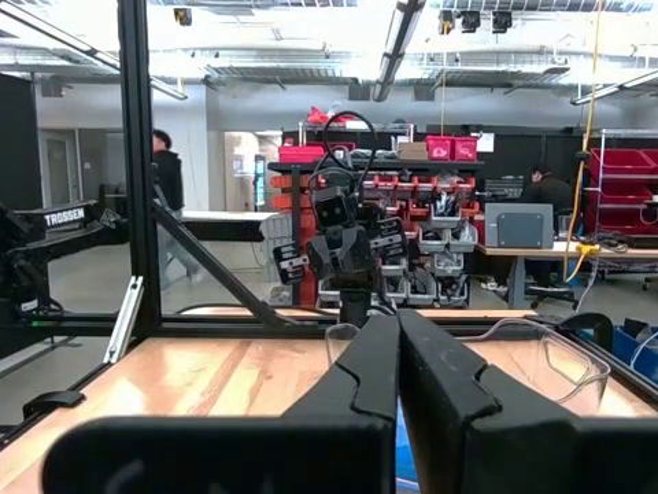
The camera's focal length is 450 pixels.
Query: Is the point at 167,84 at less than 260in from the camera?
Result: Yes.
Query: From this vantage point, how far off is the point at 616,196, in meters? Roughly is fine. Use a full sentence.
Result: From the lens, the point at 616,196 is about 3.37m away.
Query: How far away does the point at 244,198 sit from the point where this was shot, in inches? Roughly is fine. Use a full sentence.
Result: The depth of the point at 244,198 is 180in.
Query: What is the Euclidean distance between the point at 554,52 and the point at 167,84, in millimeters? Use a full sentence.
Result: The distance from the point at 554,52 to the point at 167,84 is 3730mm.
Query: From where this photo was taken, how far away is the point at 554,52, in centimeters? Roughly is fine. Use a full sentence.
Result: From the viewpoint of this photo, the point at 554,52 is 391cm away.
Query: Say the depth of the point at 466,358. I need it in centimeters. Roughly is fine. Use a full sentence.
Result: From the lens, the point at 466,358 is about 7cm away.
